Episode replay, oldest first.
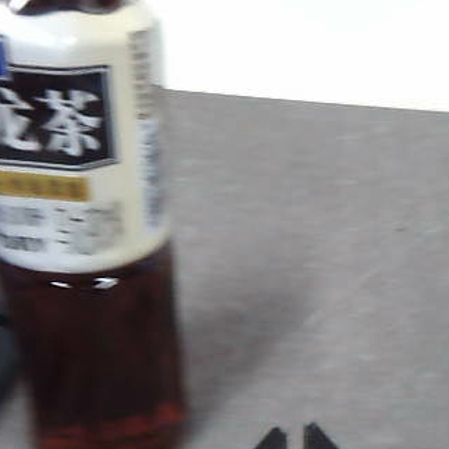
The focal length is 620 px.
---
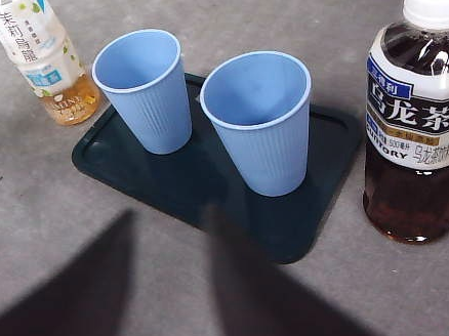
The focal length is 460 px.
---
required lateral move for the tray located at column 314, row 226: right
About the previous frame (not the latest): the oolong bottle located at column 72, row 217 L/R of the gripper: left
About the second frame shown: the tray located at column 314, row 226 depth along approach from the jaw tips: 8 inches
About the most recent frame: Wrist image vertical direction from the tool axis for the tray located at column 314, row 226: down
